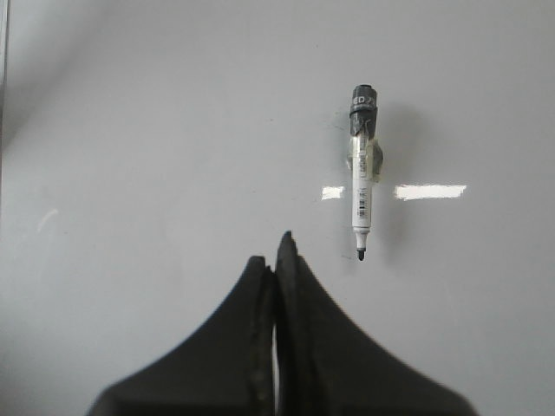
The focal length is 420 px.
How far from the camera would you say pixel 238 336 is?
7.4cm

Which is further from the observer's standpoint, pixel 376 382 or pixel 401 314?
pixel 401 314

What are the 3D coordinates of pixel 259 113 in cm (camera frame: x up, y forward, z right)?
(6.4, 36.3, -1.6)

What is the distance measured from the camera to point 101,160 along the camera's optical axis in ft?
1.193

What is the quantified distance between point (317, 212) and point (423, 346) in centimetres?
13.3

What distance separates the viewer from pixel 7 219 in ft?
1.184

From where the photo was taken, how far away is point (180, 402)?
0.052 meters

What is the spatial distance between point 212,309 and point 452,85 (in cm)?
27.3

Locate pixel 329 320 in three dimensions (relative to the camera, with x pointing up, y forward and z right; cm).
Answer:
(-2.5, 8.2, 1.0)

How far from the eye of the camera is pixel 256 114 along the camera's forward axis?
0.363 m

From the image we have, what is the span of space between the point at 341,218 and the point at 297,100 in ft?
0.352

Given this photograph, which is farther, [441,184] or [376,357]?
[441,184]

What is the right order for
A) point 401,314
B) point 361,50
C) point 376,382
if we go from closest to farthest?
point 376,382
point 401,314
point 361,50

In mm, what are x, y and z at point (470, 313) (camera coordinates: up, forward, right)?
(-98, 338, 152)

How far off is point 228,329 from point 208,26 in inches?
13.57

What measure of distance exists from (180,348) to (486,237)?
330mm

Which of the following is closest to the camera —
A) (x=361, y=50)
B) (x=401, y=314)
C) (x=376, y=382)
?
(x=376, y=382)

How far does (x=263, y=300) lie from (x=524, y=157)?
1.077ft

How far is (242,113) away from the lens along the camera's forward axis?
14.31 inches

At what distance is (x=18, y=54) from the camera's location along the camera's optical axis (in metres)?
0.377

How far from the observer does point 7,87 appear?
374 millimetres

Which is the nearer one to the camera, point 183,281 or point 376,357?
point 376,357

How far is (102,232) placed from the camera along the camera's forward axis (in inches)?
14.06
